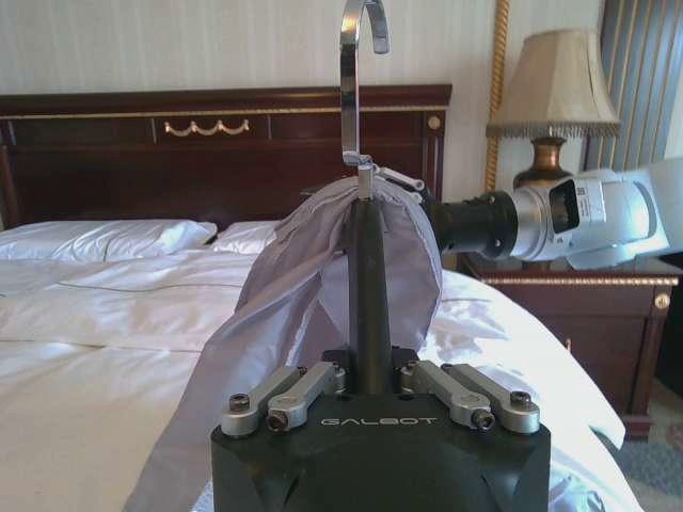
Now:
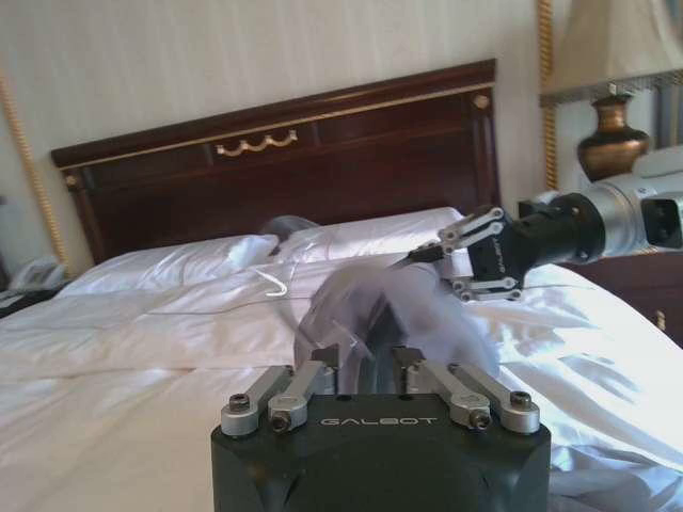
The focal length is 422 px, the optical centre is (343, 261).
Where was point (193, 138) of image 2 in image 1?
[139, 110]
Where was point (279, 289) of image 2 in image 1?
[209, 275]
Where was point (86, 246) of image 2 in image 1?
[0, 208]
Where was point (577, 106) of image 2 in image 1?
[519, 141]
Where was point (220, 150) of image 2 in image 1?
[166, 128]
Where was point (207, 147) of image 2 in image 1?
[153, 122]
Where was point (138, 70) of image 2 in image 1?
[86, 28]
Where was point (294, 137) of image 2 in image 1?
[246, 126]
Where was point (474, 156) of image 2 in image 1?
[420, 173]
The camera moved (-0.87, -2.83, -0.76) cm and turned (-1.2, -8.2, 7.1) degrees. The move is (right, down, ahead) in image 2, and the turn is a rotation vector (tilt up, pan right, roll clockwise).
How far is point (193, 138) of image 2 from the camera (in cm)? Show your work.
In image 1: (139, 110)
Lens distortion: small
Without the rotation = (139, 110) rotated by (1.2, 8.2, -7.1) degrees = (192, 131)
Parallax in y = 131 − 138 = -7 px, too small to triangulate
Depth ≈ 181.1 cm
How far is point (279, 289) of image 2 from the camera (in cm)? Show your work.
In image 1: (209, 275)
Lens distortion: small
Without the rotation = (209, 275) rotated by (1.2, 8.2, -7.1) degrees = (275, 278)
Parallax in y = 278 − 289 = -11 px
Pixels from centre = 278 − 261 = 17 px
Depth = (focal length × move down − pixels from centre × move ahead) / parallax = (422 × (-2.83) − 17 × (-0.76)) / (-11) = (-1194.26 − (-12.92)) / (-11) = -1181.34 / (-11) = 107.4 cm
